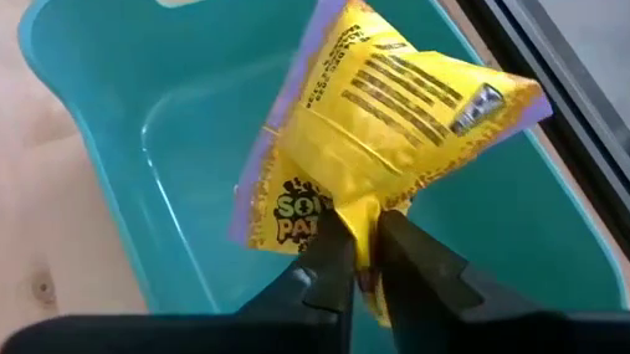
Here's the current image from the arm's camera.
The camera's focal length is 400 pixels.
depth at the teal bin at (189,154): 8.0 inches.
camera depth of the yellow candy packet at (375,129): 3.7 inches.
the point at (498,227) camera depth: 6.7 inches.
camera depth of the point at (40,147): 7.8 inches.
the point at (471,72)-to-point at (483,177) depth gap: 3.2 inches.
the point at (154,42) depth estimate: 7.0 inches.
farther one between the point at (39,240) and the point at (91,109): The point at (39,240).
